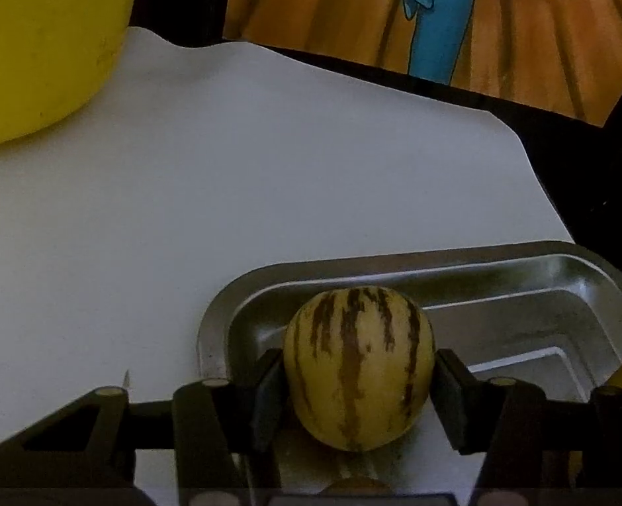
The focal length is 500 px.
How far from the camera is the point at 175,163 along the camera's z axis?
0.250 m

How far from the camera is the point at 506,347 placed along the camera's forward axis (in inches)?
7.83

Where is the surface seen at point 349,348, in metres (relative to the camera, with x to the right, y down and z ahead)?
(0.010, 0.026, 0.131)

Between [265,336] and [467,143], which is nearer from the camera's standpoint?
[265,336]

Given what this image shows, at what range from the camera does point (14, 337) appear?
163 millimetres

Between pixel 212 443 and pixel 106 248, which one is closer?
pixel 212 443

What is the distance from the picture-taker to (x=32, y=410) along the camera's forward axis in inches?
5.75

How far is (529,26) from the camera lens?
0.554 meters

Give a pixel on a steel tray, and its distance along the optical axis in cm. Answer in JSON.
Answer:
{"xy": [520, 287], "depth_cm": 21.9}

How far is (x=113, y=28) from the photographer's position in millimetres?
226

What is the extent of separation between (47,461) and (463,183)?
0.281m

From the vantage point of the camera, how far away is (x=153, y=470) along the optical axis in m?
0.144

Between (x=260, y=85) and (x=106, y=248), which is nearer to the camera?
(x=106, y=248)

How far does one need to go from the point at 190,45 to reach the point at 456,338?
0.532 m

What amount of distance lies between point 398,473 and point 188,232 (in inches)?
5.37

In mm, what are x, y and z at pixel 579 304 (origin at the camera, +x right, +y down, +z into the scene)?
(133, 26, 218)

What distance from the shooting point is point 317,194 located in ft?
0.845

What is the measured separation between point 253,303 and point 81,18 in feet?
0.506
